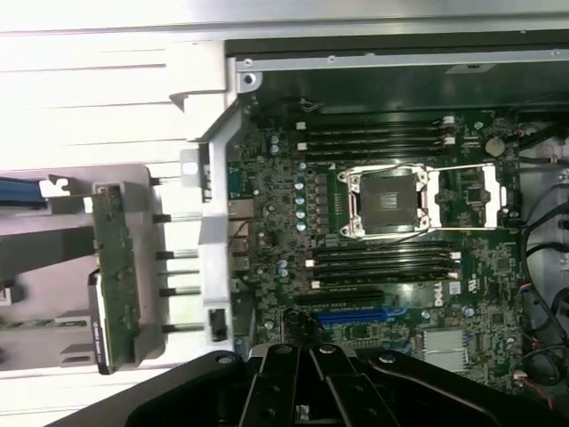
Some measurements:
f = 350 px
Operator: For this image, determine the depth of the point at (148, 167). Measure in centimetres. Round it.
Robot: The camera is 37 centimetres from the point at (148, 167).
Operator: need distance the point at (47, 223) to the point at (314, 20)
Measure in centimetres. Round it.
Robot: Just about 35 centimetres.
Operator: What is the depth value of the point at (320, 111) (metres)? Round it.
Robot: 0.35 metres or so.
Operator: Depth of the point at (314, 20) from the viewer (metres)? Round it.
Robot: I'd estimate 0.37 metres.
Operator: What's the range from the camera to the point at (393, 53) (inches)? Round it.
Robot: It's roughly 8 inches from the lens.
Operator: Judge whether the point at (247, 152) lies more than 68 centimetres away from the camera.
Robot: no
